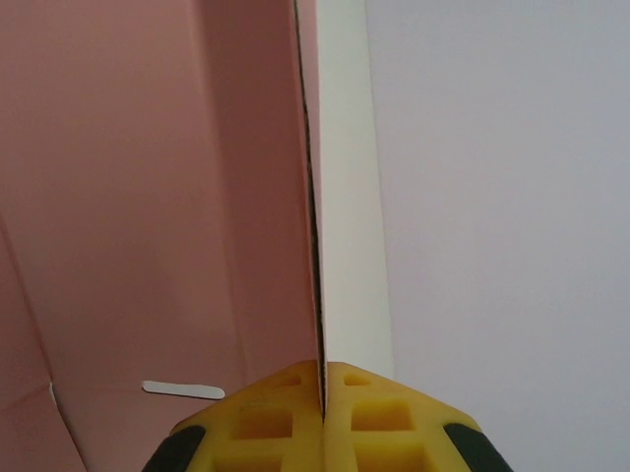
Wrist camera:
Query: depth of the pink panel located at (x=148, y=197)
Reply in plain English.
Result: The pink panel located at (x=148, y=197) has a depth from the camera of 12 cm.
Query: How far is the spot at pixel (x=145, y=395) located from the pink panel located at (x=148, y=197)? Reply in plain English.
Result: As the crow flies, the spot at pixel (x=145, y=395) to the pink panel located at (x=148, y=197) is 7 cm.
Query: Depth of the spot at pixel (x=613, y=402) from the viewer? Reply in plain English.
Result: Seen from the camera, the spot at pixel (x=613, y=402) lies at a depth of 42 cm.
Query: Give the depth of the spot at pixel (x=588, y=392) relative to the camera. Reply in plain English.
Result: The distance from the camera to the spot at pixel (x=588, y=392) is 43 cm.
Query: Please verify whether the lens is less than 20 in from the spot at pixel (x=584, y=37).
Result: yes
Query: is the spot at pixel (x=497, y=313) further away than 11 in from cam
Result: yes
